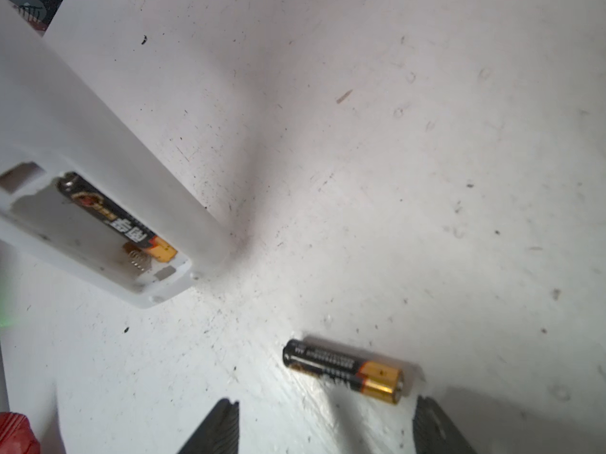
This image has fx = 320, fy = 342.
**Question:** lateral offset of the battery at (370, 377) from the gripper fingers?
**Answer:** It's 1.6 cm right.

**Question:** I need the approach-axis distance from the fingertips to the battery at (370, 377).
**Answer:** Close to 1.1 cm.

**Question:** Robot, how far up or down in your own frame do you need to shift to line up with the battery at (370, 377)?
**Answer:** 0.1 cm up in the wrist view.

